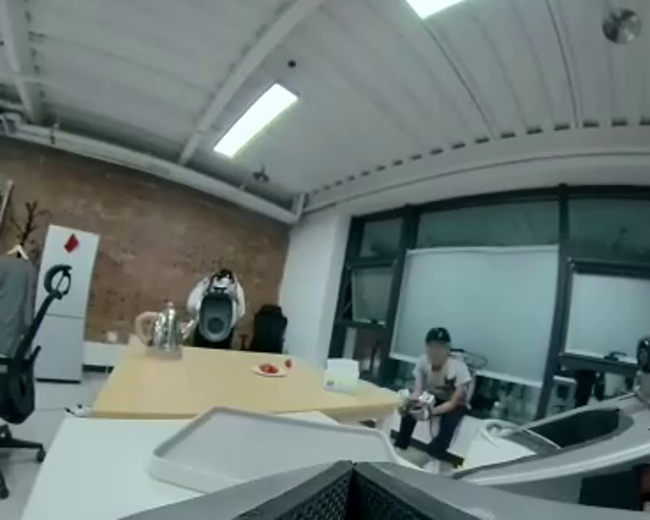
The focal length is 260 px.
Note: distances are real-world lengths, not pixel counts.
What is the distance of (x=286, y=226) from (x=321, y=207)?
2.514 feet

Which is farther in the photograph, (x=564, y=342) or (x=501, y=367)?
(x=501, y=367)

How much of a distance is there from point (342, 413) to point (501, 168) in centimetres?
248.7

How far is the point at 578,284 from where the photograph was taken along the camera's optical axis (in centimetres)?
168.1

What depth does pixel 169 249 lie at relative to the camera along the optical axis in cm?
332.3

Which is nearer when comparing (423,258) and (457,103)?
(457,103)

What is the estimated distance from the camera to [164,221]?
10.869 feet

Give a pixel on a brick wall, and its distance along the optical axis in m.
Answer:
(154, 245), 3.205 m

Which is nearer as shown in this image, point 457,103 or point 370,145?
point 457,103

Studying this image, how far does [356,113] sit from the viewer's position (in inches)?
95.38

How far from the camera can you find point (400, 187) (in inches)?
116.66

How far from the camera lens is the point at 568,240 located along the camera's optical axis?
182.7cm

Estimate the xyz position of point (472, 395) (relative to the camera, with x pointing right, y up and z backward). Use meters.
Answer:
(1.377, -1.198, -2.008)

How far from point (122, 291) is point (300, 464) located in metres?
3.546

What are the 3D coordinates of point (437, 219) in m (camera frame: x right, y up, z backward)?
(1.300, 0.513, -3.027)

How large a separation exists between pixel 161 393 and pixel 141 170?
3.554 metres

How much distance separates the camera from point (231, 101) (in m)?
2.463

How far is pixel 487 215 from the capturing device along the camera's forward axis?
2580 millimetres
